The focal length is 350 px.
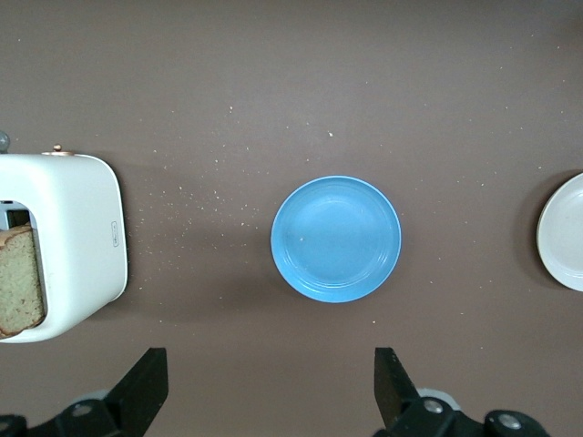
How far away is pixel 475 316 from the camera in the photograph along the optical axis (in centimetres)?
58.4

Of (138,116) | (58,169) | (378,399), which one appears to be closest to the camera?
(378,399)

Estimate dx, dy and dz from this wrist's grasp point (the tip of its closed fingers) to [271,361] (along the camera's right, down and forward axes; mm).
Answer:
(-28, 174, 431)

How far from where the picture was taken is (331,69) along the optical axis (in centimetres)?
52.1

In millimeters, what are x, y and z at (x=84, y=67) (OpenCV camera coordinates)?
(-312, -229, 519)

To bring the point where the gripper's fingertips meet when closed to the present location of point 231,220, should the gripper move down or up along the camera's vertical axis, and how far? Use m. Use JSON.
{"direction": "up", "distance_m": 0.065}

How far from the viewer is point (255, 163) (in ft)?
1.782

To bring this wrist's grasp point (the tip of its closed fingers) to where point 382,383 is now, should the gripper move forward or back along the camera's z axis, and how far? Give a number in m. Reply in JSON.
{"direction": "back", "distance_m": 0.027}

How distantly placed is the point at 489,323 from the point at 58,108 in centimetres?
76.5

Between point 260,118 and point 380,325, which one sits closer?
point 260,118

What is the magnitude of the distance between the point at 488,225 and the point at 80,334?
69.3cm

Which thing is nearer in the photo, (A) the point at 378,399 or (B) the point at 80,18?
(A) the point at 378,399

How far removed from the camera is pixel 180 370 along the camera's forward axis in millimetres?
598

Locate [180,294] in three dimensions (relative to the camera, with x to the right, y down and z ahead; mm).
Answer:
(-186, 118, 576)

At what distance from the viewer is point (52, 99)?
0.526 m

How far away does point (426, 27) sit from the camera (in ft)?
1.681

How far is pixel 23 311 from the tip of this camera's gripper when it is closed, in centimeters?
35.9

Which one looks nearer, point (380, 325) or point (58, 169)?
point (58, 169)

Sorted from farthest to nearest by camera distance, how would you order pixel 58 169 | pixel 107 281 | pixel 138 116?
pixel 138 116 → pixel 107 281 → pixel 58 169

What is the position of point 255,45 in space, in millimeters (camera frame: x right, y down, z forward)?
(-57, -260, 515)

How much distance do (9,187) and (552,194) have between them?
739mm

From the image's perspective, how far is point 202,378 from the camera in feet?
1.968

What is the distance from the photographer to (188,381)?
60.0 centimetres

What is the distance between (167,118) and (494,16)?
50.5 centimetres

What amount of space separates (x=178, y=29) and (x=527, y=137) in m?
0.549

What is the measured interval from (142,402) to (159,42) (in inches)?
20.82

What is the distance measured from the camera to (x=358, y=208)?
0.546m
